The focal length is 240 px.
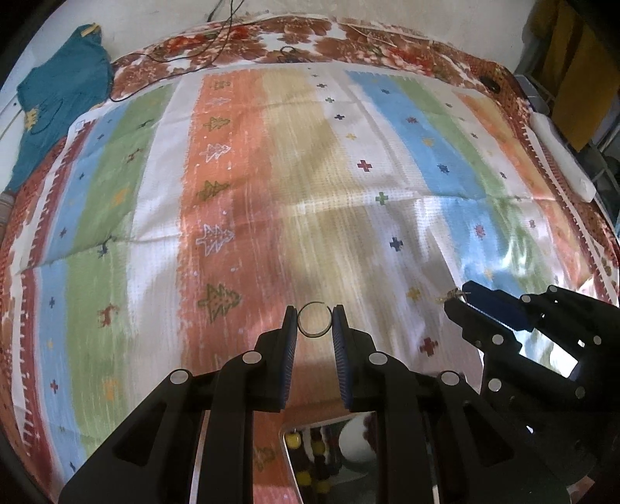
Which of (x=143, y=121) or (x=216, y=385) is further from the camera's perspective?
(x=143, y=121)

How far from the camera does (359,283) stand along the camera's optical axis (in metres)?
0.23

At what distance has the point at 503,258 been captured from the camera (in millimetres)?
264

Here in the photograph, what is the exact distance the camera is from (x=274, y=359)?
0.08 m

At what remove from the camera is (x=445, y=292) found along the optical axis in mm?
230

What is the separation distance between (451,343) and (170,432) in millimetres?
250

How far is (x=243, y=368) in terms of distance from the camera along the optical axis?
0.07m

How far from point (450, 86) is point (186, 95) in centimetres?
71.2

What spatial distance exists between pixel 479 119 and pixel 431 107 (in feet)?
0.58

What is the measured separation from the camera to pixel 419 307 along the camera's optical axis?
22.4cm

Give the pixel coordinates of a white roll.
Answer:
(561, 159)

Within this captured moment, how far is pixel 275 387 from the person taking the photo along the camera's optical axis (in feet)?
0.22

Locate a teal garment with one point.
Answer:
[58,97]

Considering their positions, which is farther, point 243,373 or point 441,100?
point 441,100

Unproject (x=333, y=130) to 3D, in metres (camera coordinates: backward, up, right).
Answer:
(-0.314, 0.183, 0.028)

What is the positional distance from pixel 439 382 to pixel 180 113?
0.46 metres

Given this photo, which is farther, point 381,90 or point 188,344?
point 381,90

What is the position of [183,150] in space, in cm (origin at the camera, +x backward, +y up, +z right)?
(-27.4, 14.7, -18.2)

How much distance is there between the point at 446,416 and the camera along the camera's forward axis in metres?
0.05

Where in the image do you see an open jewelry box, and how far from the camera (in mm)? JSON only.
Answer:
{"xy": [329, 445], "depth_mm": 162}

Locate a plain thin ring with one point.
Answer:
(315, 320)

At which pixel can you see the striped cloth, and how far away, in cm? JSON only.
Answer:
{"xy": [271, 193], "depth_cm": 25.9}
